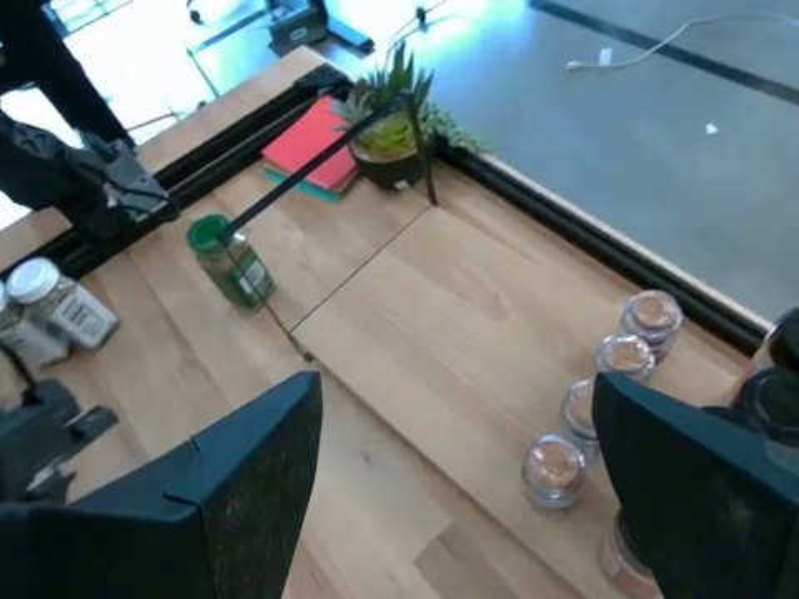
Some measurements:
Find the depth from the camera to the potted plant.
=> Around 58.8 centimetres.
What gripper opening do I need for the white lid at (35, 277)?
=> Around 4.7 centimetres.
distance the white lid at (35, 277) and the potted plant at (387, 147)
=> Around 37.5 centimetres.
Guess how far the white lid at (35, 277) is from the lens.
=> Around 51.8 centimetres.
